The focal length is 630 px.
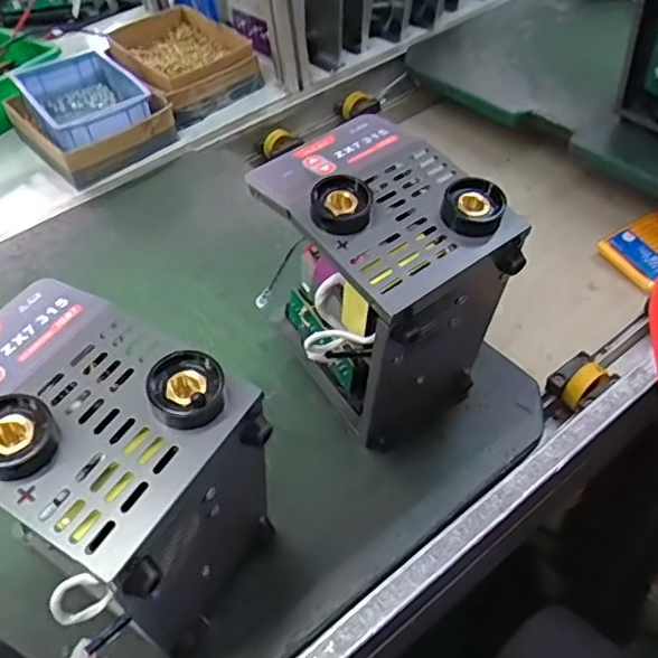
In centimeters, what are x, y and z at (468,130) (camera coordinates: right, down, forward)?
(20.3, -28.9, 91.8)

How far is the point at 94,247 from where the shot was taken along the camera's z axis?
744 mm

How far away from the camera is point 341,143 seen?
0.45 meters

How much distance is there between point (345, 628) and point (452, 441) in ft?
0.56

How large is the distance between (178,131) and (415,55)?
41.8cm

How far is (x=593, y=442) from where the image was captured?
526mm

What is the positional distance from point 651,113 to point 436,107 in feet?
1.06

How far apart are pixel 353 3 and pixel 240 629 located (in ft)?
2.77

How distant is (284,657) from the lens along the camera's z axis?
0.42 metres

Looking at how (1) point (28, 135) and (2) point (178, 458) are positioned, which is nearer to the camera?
(2) point (178, 458)

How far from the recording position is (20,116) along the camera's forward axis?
2.851ft

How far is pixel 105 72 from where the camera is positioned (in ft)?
3.01

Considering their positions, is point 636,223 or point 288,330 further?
point 636,223

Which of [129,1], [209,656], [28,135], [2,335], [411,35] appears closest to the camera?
[2,335]

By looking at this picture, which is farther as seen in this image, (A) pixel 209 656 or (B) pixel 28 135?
(B) pixel 28 135

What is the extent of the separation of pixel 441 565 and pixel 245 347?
27.5 centimetres

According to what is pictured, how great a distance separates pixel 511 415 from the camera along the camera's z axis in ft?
1.77

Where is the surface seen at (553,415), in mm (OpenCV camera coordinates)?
(216, 83, 607)

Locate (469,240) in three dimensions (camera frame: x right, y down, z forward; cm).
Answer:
(8.7, -5.5, 39.0)

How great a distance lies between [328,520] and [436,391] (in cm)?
14.5

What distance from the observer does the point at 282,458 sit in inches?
20.52

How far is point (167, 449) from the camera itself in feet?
1.01

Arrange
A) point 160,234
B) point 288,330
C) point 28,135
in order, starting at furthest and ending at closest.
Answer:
1. point 28,135
2. point 160,234
3. point 288,330
